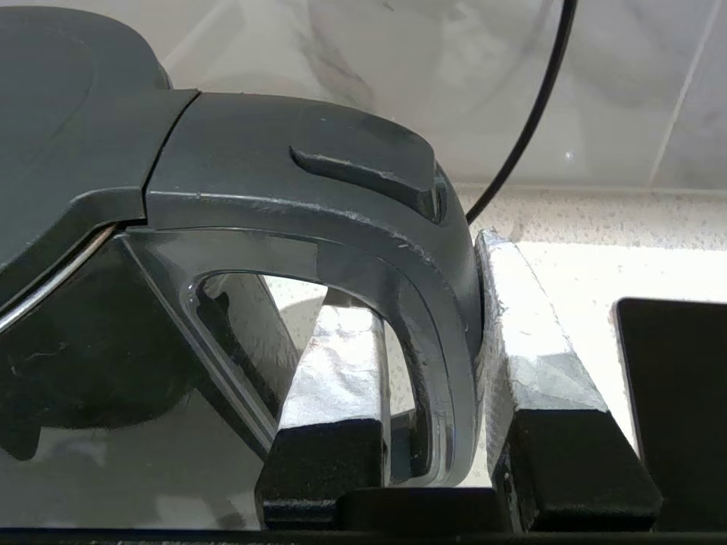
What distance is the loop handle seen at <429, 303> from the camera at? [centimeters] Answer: around 9.4 centimeters
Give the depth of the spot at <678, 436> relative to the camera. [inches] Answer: around 10.5 inches
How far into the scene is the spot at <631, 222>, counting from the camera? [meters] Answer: around 0.357 meters
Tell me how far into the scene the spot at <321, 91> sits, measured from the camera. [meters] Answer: around 0.338 meters
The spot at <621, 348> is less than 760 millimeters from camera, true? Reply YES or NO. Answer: YES
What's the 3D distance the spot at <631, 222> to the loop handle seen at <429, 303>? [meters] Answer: around 0.326 meters
